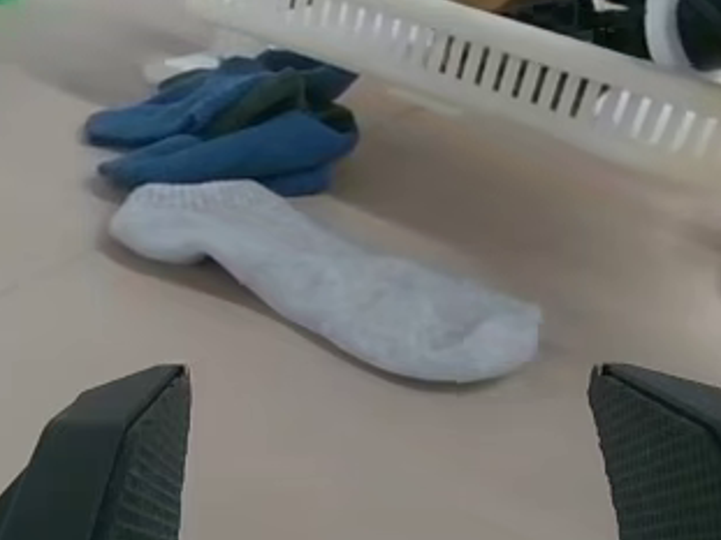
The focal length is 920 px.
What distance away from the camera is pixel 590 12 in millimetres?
413

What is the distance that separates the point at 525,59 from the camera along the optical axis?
418 millimetres

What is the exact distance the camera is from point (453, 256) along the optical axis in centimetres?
42.7

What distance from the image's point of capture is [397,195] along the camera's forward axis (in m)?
0.48

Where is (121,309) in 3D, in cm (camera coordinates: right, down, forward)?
(-8.4, 1.4, 32.0)

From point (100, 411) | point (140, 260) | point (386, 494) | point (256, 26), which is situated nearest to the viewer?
point (100, 411)

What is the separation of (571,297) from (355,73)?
0.16m

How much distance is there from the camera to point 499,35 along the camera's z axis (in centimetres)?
41.7

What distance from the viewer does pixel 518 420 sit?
0.31 meters

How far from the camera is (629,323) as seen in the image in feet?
1.32

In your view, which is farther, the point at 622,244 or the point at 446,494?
the point at 622,244

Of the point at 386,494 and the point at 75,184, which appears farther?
the point at 75,184

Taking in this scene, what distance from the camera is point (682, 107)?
0.40 metres

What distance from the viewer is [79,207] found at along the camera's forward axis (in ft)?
1.26

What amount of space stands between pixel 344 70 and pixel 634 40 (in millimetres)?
149

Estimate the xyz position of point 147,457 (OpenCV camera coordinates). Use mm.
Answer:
(-19, 16, 78)

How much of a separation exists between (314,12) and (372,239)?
0.12 m

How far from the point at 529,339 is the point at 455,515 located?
10.0cm

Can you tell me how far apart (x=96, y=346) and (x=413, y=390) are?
108 millimetres

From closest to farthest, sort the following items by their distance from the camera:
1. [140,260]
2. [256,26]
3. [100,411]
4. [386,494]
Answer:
[100,411], [386,494], [140,260], [256,26]

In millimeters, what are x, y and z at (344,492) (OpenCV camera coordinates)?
(-5, 63, 257)

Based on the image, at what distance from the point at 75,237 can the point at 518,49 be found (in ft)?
0.68

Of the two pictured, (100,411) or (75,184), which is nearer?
(100,411)
